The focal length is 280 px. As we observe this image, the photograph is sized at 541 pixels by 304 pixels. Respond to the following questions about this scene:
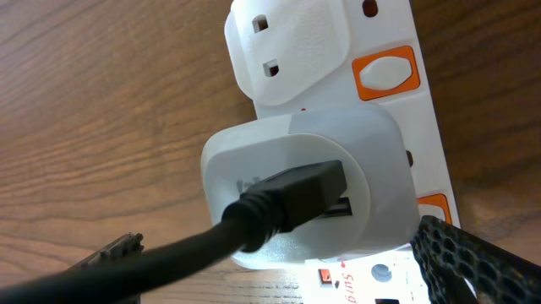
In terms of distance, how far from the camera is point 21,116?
0.770 ft

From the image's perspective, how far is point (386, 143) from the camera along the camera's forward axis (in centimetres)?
7.0

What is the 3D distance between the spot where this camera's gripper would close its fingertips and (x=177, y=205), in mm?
99

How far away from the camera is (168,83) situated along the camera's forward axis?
0.166 m

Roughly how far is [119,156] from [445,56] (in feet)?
0.650

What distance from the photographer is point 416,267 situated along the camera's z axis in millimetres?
84

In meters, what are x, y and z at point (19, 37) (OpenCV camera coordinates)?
(-0.202, -0.092, 0.221)

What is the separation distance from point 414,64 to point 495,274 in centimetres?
6.7

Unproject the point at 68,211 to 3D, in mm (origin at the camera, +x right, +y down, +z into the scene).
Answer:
(-165, 50, 224)

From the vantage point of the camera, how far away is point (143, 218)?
0.190 meters

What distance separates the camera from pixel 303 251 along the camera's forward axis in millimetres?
78

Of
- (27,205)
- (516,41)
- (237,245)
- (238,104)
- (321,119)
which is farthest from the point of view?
(27,205)

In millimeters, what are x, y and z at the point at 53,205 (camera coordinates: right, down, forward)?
(-184, 47, 232)

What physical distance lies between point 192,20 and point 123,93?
0.070 metres

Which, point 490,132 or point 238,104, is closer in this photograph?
point 490,132

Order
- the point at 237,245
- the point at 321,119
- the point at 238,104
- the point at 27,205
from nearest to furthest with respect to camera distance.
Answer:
the point at 237,245 → the point at 321,119 → the point at 238,104 → the point at 27,205

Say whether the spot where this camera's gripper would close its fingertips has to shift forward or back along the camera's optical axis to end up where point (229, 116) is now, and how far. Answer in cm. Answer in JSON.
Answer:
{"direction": "forward", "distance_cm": 5.7}

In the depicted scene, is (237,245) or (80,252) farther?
(80,252)

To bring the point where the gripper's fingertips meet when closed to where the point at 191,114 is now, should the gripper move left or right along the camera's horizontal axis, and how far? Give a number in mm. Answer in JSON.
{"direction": "left", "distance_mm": 45}

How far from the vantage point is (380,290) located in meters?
0.105

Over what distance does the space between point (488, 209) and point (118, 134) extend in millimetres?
210

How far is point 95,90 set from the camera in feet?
0.632

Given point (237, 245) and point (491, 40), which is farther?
point (491, 40)

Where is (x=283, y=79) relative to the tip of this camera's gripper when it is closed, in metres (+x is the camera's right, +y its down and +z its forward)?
(0.006, -0.062, 0.010)

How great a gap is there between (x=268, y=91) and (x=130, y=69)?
0.116 metres

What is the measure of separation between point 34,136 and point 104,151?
0.289 feet

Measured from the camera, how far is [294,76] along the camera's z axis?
103 mm
